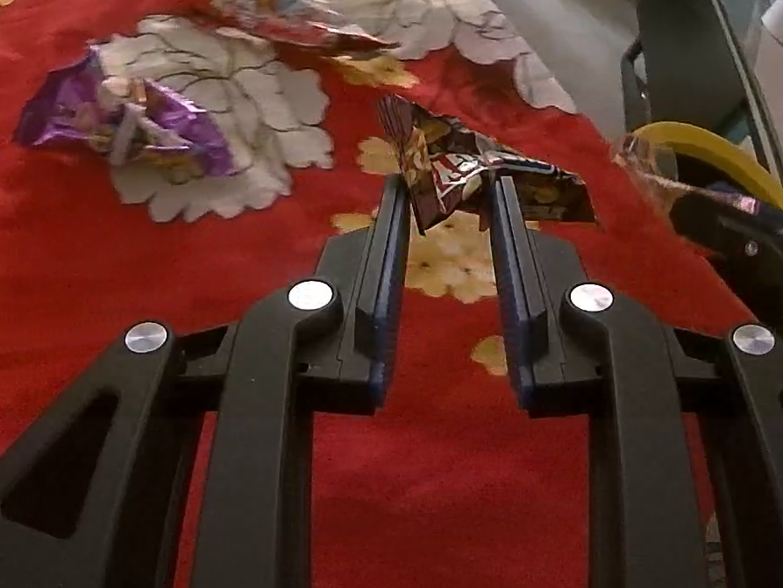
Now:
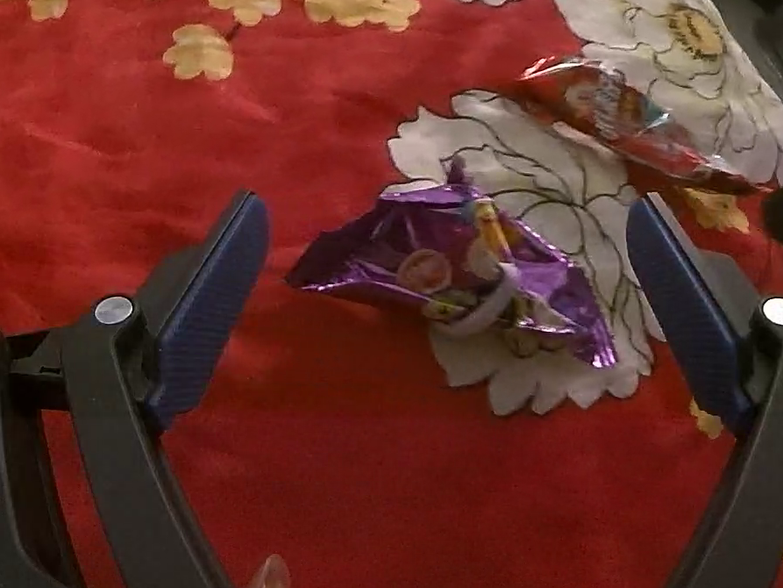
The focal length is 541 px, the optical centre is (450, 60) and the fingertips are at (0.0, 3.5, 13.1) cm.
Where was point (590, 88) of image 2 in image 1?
out of view
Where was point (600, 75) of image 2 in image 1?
out of view
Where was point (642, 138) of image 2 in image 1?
[275, 21]
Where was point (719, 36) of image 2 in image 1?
out of view
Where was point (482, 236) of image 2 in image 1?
[128, 95]
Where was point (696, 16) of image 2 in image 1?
out of view
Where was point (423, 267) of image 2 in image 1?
[85, 116]
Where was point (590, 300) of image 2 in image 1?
[218, 136]
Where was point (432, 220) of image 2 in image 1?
[80, 80]
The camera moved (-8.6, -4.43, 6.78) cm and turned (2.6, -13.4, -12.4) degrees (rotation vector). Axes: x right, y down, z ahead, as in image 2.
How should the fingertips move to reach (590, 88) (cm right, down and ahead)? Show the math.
Same point in image 1: out of view, so can't triangulate
Estimated depth ≈ 18.7 cm
Right of the camera ≈ 5.0 cm
Down from the camera ≈ 1.0 cm
From the fingertips = (right, down, depth) − fingertips = (5.0, 1.0, 18.7) − (0.0, 3.5, 13.1) = (5.0, -2.5, 5.6) cm
Is that point where the fingertips would close? no
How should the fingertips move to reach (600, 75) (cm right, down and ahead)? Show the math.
Same point in image 1: out of view, so can't triangulate
Estimated depth ≈ 18.8 cm
Right of the camera ≈ 5.4 cm
Down from the camera ≈ 0.5 cm
From the fingertips = (right, down, depth) − fingertips = (5.4, 0.5, 18.8) − (0.0, 3.5, 13.1) = (5.4, -3.0, 5.7) cm
Is that point where the fingertips would close? no
